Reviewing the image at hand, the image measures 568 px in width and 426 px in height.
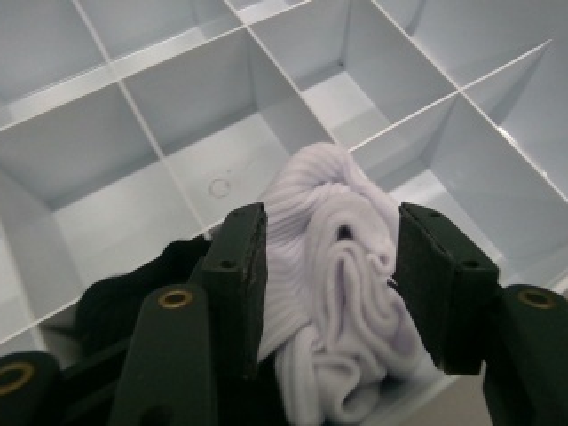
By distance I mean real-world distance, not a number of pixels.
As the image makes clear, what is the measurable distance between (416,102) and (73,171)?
6.76 inches

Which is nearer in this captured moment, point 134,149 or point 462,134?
point 462,134

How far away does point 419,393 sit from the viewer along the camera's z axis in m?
0.099

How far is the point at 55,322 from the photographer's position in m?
0.128

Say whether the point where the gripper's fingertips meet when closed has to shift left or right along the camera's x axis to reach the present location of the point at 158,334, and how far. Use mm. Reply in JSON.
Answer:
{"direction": "left", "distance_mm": 31}

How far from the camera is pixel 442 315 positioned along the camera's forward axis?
2.83 inches

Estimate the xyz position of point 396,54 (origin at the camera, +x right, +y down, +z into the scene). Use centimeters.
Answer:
(5.5, -7.8, 18.7)

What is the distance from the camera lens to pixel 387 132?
156mm

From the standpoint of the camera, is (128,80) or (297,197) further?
(128,80)

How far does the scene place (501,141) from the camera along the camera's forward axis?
157 mm

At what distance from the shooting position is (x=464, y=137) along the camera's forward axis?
0.175 m

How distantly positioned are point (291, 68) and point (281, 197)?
11.8 cm

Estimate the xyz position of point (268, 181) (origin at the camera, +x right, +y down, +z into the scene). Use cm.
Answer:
(-0.8, -1.6, 20.5)

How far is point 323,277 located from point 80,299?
0.078m

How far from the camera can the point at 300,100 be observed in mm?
161

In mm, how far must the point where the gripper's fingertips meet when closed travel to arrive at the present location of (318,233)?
4

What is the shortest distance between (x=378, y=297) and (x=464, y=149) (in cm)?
10.8

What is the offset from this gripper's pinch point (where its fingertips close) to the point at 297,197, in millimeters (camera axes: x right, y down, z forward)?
(-8, -13, 13)

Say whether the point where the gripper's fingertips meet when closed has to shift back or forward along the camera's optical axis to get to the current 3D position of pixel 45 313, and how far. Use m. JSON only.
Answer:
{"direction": "forward", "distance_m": 0.021}

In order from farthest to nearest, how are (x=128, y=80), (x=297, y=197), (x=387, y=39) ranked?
(x=387, y=39), (x=128, y=80), (x=297, y=197)

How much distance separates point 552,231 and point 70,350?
191 mm

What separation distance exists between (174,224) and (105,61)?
11.5 centimetres

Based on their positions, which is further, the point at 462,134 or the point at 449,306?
the point at 462,134

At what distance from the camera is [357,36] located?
0.681 ft

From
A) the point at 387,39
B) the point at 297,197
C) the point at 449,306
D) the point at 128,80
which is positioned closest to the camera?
the point at 449,306

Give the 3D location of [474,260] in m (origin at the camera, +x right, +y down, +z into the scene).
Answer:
(0.035, 0.009, 0.069)

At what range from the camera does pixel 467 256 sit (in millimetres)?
70
